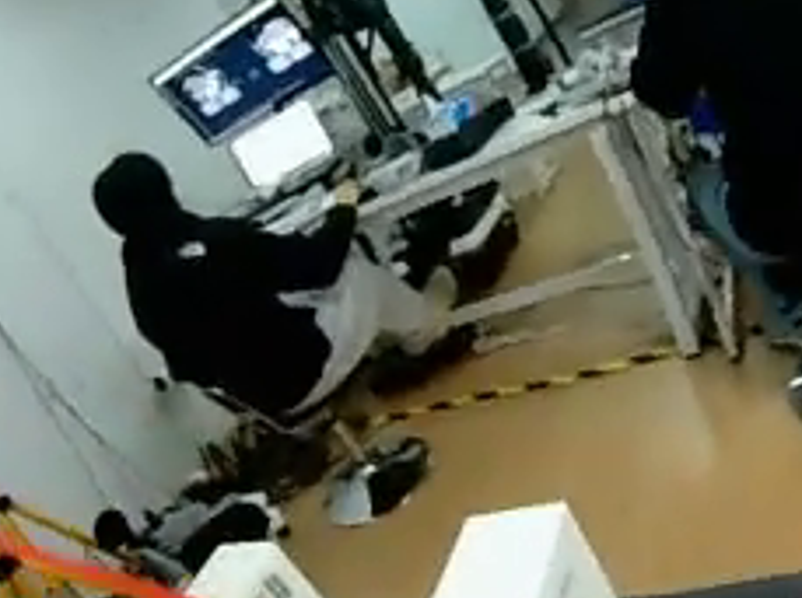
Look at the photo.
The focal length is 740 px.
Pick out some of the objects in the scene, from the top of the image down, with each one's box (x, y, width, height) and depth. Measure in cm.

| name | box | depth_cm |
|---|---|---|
| white desk | [266, 91, 452, 266] | 177.7 |
| computer monitor | [228, 101, 105, 91] | 254.8 |

